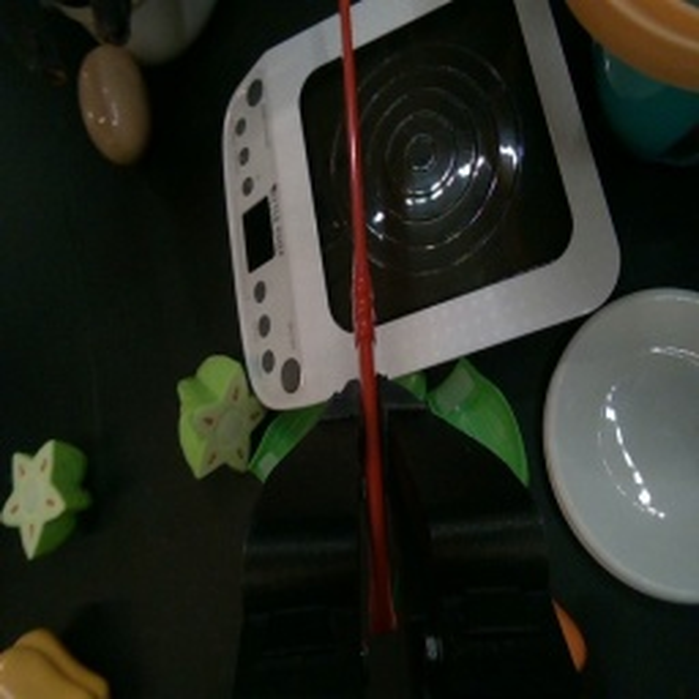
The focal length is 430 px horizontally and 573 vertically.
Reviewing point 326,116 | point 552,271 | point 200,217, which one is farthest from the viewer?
point 200,217

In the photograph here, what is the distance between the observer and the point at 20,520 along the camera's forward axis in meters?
0.220

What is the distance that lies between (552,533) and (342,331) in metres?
0.116

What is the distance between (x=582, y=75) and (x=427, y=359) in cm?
13.6

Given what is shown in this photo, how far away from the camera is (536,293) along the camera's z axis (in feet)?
0.575

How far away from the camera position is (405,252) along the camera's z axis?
194 millimetres

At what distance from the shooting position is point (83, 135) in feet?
0.975

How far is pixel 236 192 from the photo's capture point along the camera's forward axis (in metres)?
0.229

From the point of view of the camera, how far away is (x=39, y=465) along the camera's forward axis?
0.223m

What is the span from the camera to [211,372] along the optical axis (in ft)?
0.716

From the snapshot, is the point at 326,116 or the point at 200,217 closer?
the point at 326,116

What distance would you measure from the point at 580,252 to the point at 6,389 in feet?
1.116

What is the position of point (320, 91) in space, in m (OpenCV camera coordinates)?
(-0.016, -0.096, 0.214)

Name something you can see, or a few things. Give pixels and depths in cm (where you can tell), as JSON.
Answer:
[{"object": "round white plate", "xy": [643, 410], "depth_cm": 18.4}, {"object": "stove", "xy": [438, 192], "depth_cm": 19.3}, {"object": "red knife", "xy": [356, 274]}]

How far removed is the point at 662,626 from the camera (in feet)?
0.573

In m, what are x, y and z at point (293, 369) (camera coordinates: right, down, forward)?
(-0.027, 0.008, 0.203)

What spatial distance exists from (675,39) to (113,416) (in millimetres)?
280
